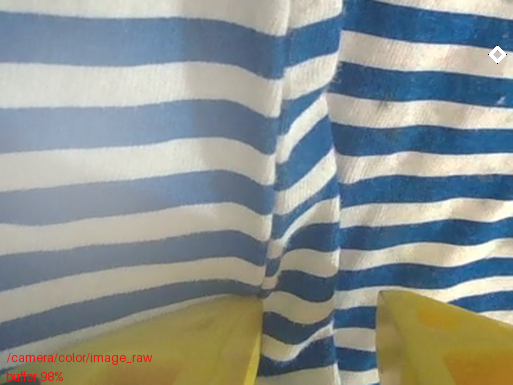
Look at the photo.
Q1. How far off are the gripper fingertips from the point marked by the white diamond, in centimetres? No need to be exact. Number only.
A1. 5

